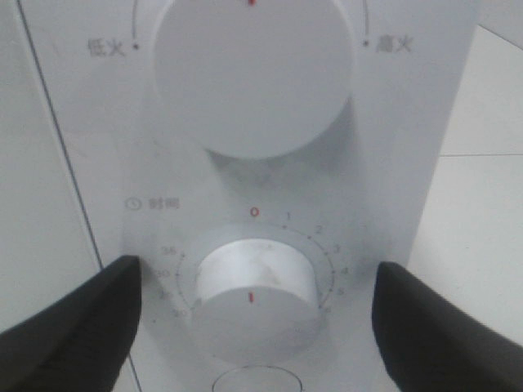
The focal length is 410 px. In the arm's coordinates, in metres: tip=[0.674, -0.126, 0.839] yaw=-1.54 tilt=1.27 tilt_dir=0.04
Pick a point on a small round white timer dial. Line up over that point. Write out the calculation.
Small round white timer dial: pixel (252, 298)
Going straight down, the gripper lands at: (262, 287)
Gap right in the picture ≈ -0.002 m
Gap up in the picture ≈ -0.010 m
Picture right, in the arm's axes = (cos(yaw), sin(yaw)) = (cos(-1.54), sin(-1.54)) = (0.031, -1.000)
Picture up, in the arm's axes = (-sin(yaw), cos(yaw)) = (1.000, 0.031)
Move = gap right * picture right + gap up * picture up = -0.002 * (0.031, -1.000) + (-0.010) * (1.000, 0.031) = (-0.010, 0.002) m
Goal = tip + move = (0.674, -0.126) + (-0.010, 0.002) = (0.664, -0.124) m
Length of the move = sqrt((-0.010)^2 + 0.002^2) = 0.010 m
Lined up to begin with (within 0.02 m)? 0.010 < 0.02, so yes
